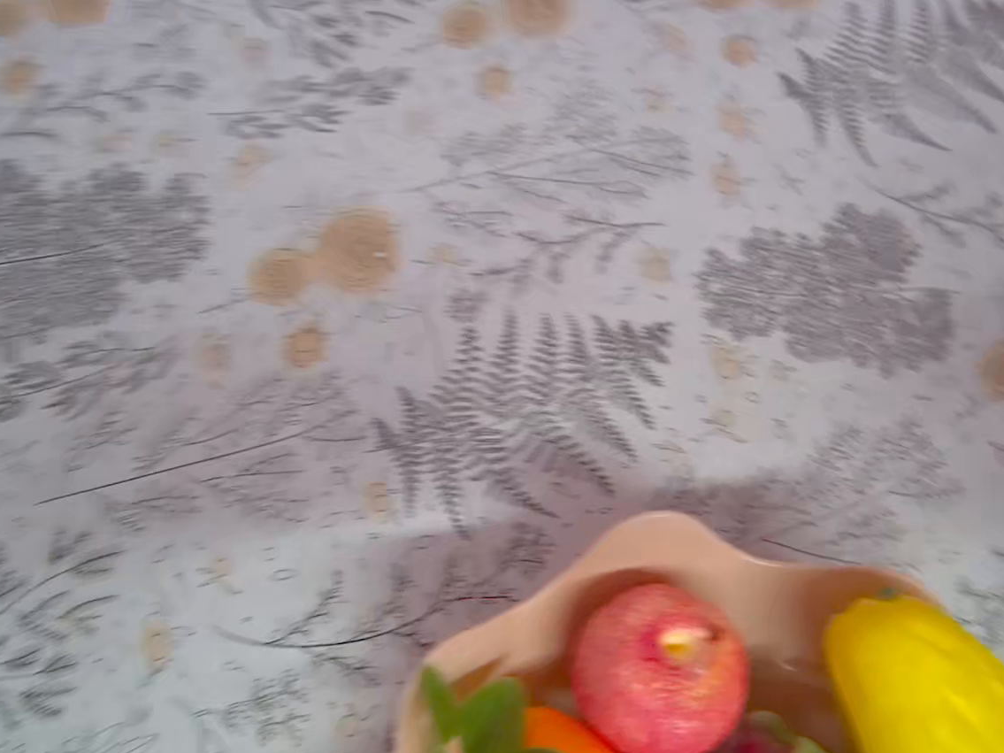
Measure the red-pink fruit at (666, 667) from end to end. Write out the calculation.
True span ≈ 5.6 cm
Endpoints: (601, 734), (721, 613)
Apparent span = √((721 - 601)² + (734 - 613)²) = 170 px
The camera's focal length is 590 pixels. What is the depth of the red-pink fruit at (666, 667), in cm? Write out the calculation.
Distance from the camera = focal length × true span / apparent span = 590 × 5.6 / 170 = 19.4 cm
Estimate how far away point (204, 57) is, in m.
0.331
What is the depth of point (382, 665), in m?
0.267
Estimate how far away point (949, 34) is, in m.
0.337
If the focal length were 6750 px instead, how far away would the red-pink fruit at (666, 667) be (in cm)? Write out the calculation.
Distance from the camera = focal length × true span / apparent span = 6750 × 5.6 / 170 = 222.4 cm
